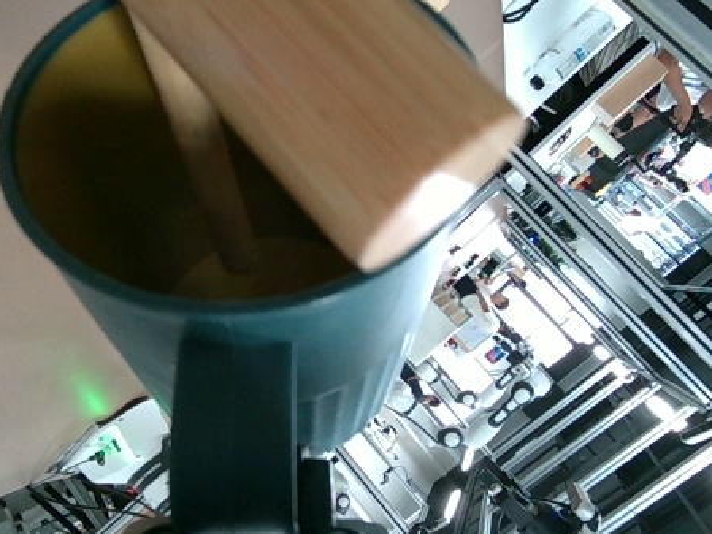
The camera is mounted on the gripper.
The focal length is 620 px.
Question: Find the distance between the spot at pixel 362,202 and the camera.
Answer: About 7.5 centimeters.

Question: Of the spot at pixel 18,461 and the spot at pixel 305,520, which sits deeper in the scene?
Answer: The spot at pixel 18,461.

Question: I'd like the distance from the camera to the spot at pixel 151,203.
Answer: About 14.9 centimeters.

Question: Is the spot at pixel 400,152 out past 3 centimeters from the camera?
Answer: Yep.

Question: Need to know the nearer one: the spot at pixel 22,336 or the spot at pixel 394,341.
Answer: The spot at pixel 394,341.

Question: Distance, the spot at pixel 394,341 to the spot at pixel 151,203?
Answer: About 7.3 centimeters.

